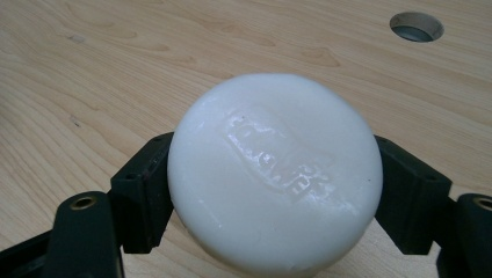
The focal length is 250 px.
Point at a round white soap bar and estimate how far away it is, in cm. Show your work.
Pixel: (275, 170)
Edges: (199, 99), (348, 248)
Span in the image = √((348 − 199)² + (248 − 99)²) = 211 px
Actual span ≈ 6.1 cm
Distance = focal length × actual span / span in the image = 250 × 6.1 / 211 = 7.2 cm
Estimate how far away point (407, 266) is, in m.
0.148
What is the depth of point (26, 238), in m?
0.175
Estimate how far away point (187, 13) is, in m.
0.300
